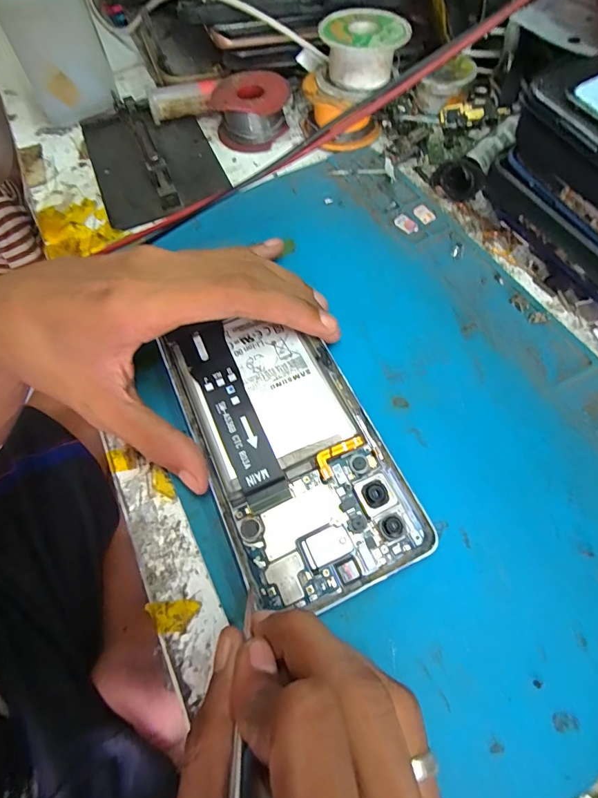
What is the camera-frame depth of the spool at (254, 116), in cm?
27.9
